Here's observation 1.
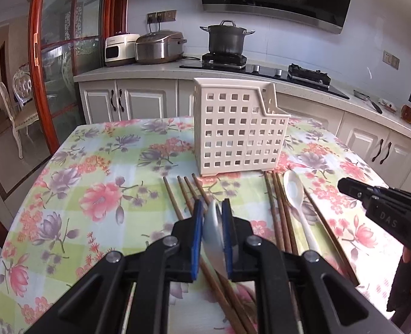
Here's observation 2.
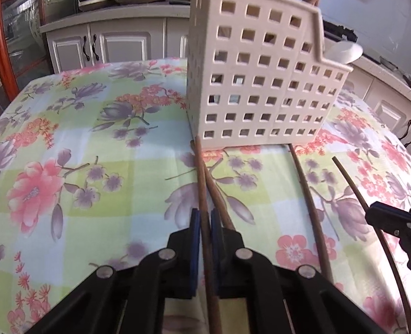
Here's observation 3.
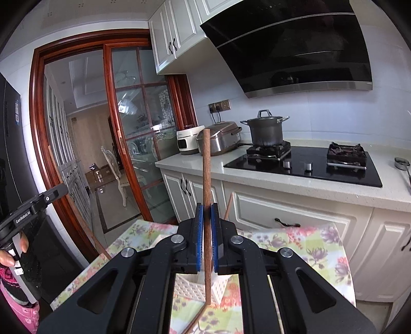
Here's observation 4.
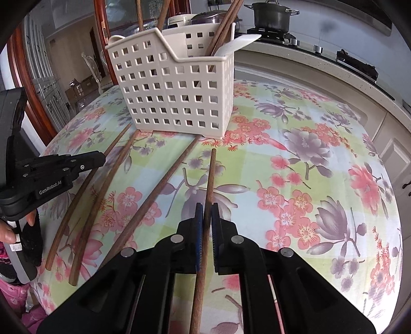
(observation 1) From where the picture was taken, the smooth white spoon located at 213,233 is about 10.9 centimeters away.
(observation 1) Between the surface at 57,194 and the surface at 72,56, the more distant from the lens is the surface at 72,56.
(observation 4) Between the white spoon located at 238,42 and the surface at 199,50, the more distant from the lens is the surface at 199,50.
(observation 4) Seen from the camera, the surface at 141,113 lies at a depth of 20.4 centimeters.
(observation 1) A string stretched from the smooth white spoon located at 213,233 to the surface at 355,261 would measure 23.9 centimeters.
